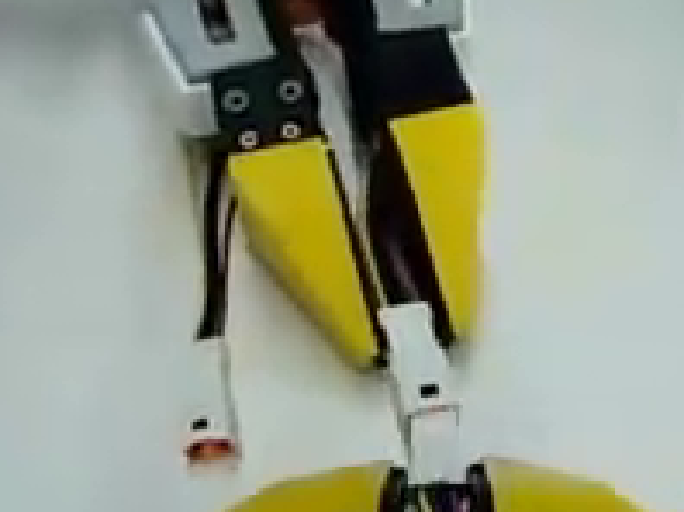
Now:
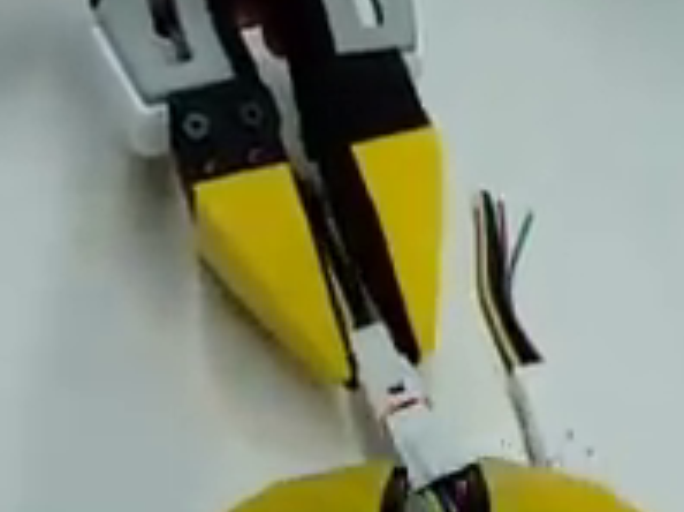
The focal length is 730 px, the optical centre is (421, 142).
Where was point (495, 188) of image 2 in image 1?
hidden
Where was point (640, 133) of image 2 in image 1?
[592, 89]
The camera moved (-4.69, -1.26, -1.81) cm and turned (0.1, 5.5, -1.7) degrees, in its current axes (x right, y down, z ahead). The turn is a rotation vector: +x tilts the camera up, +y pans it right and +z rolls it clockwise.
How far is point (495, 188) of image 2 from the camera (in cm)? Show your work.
In image 1: hidden, so can't triangulate
Depth ≈ 23.0 cm
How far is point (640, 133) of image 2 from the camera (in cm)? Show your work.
In image 1: (592, 89)
Lens distortion: too large to triangulate
Depth ≈ 26.3 cm
